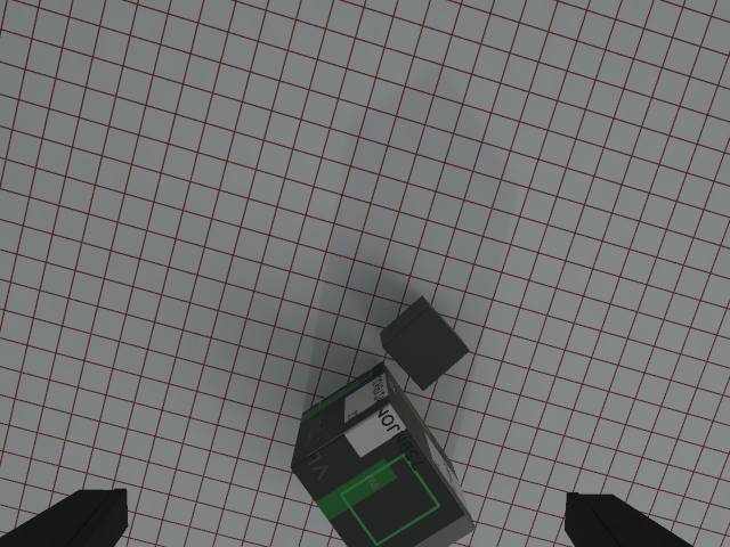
estimated 3D distance, the block at pixel column 422, row 343 to the spot at pixel column 578, row 457: 13.0 centimeters
depth at the spot at pixel column 653, row 210: 35.0 centimeters
the spot at pixel column 310, row 170 ↔ the box at pixel column 379, row 468 distance: 16.2 centimeters
